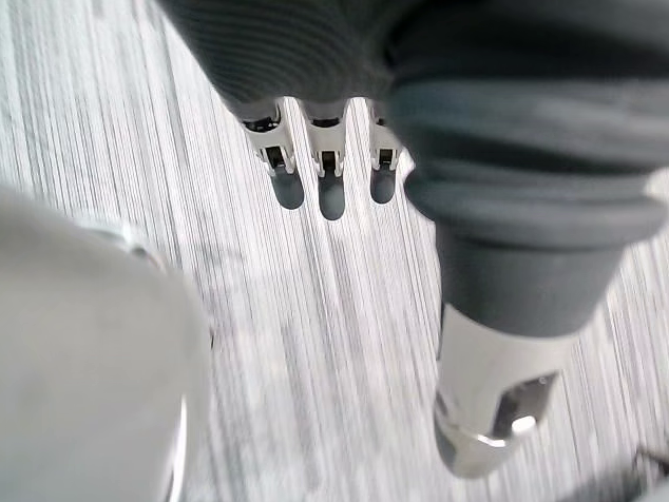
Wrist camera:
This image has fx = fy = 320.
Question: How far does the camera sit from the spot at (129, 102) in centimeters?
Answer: 52.8

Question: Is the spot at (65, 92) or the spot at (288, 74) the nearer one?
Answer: spot at (288, 74)

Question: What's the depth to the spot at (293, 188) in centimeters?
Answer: 17.4

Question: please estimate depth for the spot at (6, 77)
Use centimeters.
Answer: 45.8

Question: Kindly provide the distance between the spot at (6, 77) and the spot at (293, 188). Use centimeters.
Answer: 56.3

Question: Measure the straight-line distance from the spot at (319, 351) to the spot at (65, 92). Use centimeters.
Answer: 58.0

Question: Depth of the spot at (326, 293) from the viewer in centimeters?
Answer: 62.9

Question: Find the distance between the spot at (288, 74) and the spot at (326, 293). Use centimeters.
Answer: 57.5

